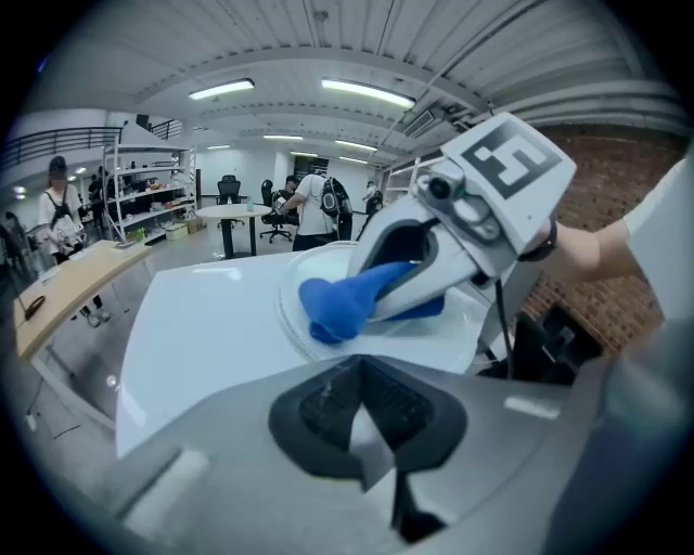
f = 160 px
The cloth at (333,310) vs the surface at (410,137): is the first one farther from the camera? no
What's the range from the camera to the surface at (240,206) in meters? about 1.904m
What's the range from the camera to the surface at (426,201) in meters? about 0.116m
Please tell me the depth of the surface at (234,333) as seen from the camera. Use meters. about 0.122m
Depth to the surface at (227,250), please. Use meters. about 1.783m
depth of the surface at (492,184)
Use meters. about 0.073m
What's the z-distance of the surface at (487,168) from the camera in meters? about 0.073m
